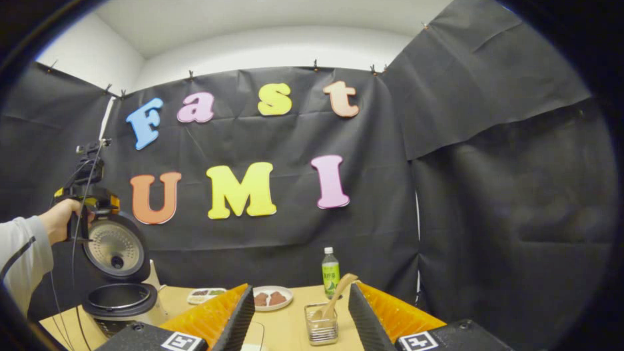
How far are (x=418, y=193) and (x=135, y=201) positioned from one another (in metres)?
1.535

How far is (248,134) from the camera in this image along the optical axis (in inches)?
43.38

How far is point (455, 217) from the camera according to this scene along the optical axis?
0.797 metres

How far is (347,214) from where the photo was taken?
1.067 m

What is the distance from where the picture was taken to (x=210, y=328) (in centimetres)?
7.0

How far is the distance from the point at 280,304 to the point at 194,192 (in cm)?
75.1

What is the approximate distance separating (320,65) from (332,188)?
96.3 centimetres

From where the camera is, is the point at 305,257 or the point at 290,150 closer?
the point at 305,257

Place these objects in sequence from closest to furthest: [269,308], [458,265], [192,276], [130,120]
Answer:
[269,308] → [458,265] → [192,276] → [130,120]

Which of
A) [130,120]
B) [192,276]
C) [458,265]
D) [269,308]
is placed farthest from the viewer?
[130,120]

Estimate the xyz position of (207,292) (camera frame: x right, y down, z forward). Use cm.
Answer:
(-43.1, 53.5, 68.0)

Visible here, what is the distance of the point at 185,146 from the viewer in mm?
1021

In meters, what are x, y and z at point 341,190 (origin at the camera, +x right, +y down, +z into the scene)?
(0.149, 0.086, 1.080)

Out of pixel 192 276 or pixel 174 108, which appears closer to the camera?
pixel 192 276

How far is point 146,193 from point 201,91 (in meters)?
0.744

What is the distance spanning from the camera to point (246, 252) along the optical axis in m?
0.959

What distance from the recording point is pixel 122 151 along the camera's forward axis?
889 millimetres

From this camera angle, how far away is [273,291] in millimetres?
724

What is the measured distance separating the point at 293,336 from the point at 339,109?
1.224 meters

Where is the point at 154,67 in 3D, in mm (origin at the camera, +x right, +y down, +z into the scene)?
(-1152, -1012, 1095)

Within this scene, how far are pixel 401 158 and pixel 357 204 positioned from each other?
15.36 inches

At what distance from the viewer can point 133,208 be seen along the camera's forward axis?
32.95 inches

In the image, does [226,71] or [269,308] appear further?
[226,71]
